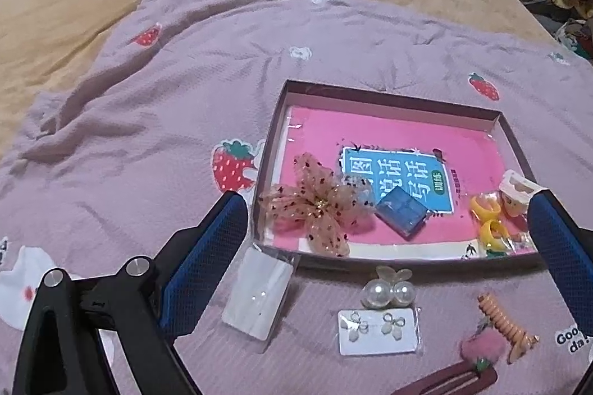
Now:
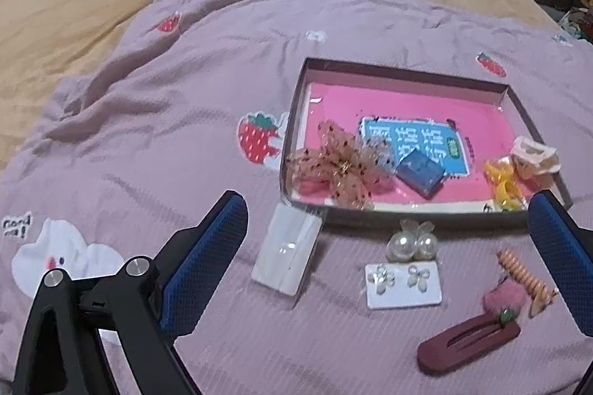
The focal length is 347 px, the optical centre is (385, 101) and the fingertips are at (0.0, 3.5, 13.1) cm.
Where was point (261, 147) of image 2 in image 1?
[236, 179]
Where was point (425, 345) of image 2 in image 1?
[397, 394]
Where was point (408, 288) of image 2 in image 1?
[382, 336]
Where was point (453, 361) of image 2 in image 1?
out of view
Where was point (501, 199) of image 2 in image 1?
[485, 240]
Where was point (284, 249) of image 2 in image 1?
[254, 296]
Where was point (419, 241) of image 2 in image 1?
[395, 289]
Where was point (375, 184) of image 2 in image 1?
[352, 225]
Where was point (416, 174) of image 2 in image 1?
[397, 215]
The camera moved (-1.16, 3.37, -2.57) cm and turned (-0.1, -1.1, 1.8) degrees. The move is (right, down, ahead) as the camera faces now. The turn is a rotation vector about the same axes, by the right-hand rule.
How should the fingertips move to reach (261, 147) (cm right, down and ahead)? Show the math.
Same point in image 1: (236, 179)
Lens distortion: too large to triangulate
Estimated depth ≈ 35.6 cm
Right of the camera ≈ -13.4 cm
Down from the camera ≈ 5.0 cm
From the fingertips = (right, down, depth) - fingertips = (-13.4, 5.0, 35.6) - (0.0, 3.5, 13.1) = (-13.4, 1.5, 22.5) cm
Would closing now pinch that exact spot? no
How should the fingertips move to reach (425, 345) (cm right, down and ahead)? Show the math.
Same point in image 1: (397, 394)
Lens distortion: too large to triangulate
Estimated depth ≈ 21.9 cm
Right of the camera ≈ 3.1 cm
Down from the camera ≈ 19.0 cm
From the fingertips = (right, down, depth) - fingertips = (3.1, 19.0, 21.9) - (0.0, 3.5, 13.1) = (3.1, 15.5, 8.8) cm
Would closing now pinch that exact spot? no
